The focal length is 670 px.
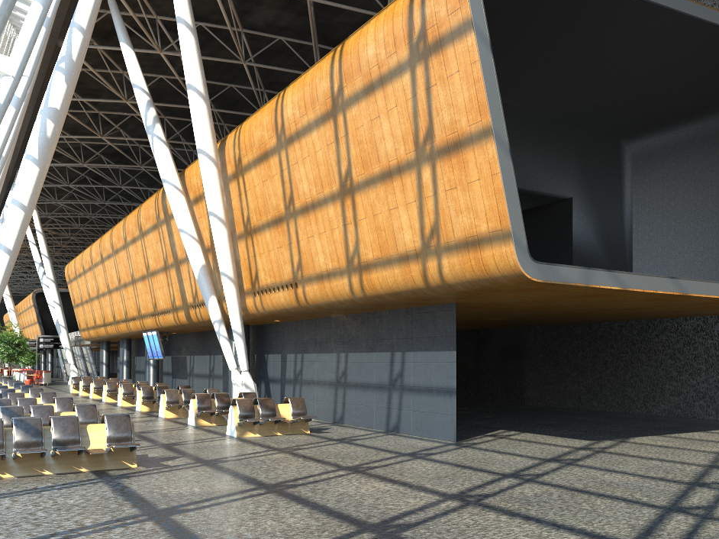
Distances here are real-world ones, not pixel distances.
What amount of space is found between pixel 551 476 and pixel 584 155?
42.9 ft

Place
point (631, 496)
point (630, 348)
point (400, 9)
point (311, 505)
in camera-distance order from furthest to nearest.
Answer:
point (630, 348)
point (400, 9)
point (631, 496)
point (311, 505)

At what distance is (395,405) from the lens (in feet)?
53.4

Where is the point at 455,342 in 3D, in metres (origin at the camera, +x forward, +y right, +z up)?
(14.58, 2.08, -1.58)

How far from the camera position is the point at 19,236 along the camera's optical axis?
16.6 m

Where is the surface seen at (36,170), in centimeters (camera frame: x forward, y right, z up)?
(1669, -788, 239)

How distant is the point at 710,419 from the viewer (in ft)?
66.5

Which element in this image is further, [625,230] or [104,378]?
[104,378]

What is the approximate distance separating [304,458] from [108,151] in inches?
1799

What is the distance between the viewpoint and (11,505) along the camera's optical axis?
25.8 ft

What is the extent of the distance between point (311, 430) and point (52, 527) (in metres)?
10.0

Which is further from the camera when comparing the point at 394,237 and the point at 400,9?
the point at 394,237

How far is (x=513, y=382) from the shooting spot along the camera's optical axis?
27.5 metres

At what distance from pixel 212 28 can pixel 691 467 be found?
1171 inches

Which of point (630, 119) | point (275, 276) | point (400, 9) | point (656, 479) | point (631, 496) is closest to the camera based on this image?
point (631, 496)

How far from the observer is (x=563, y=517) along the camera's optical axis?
290 inches

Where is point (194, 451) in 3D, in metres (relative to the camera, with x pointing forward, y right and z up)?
(12.67, -3.20, -3.51)

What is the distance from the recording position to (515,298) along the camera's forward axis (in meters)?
13.6

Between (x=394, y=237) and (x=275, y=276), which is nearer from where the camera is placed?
(x=394, y=237)

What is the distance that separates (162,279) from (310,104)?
45.6 feet

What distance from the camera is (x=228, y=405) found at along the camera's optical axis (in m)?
18.2

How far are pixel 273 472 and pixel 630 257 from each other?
15.4 meters

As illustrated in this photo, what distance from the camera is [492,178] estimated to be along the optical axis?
427 inches
